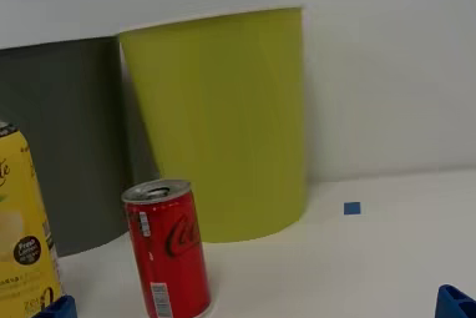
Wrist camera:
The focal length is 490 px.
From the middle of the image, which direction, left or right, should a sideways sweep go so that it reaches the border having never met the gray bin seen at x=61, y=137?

right

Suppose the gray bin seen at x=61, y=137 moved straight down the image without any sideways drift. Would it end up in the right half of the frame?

no

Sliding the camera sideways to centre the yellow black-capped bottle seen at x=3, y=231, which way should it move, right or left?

left

